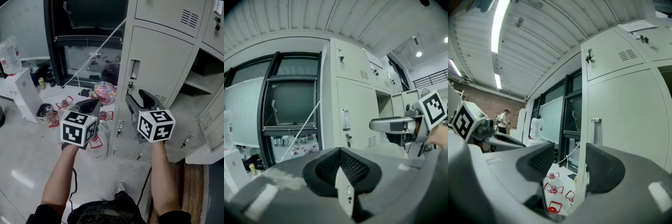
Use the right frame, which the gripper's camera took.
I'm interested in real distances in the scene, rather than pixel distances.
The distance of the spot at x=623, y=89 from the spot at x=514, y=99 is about 479 cm.
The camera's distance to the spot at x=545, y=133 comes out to 209 cm.
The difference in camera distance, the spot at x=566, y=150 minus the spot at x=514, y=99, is -245 cm.
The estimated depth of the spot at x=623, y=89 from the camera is 15 cm.
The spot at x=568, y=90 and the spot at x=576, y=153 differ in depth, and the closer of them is the spot at x=576, y=153.
